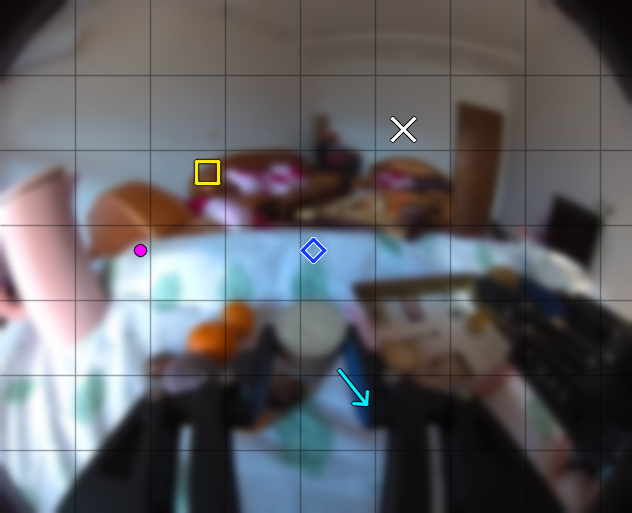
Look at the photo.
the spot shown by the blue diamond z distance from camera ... 302 mm
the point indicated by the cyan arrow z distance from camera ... 70 mm
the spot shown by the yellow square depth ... 2246 mm
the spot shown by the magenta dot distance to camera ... 291 mm
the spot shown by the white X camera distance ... 3486 mm
